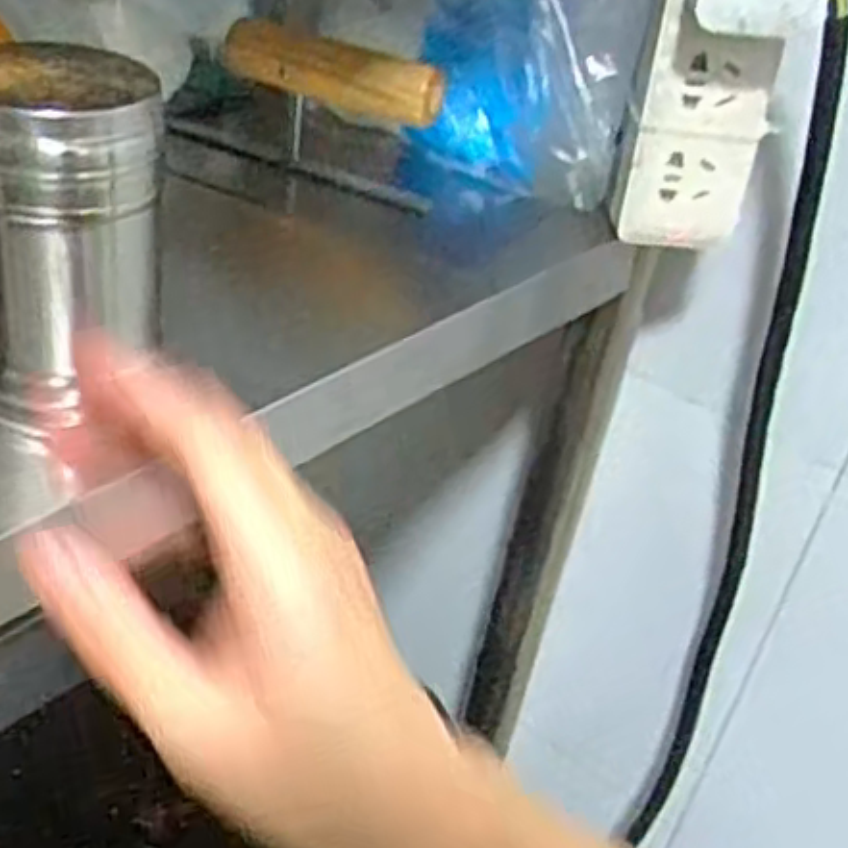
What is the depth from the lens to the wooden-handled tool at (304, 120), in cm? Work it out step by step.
Edges: (184, 82), (435, 190)
Actual size across the line of sight ~ 13.2 cm
Apparent size = sqrt((435 - 184)**2 + (190 - 82)**2) = 273 px
Focal length ~ 1160 px
Distance from the camera = focal length * actual size / apparent size = 1160 * 13.2 / 273 = 56.1 cm
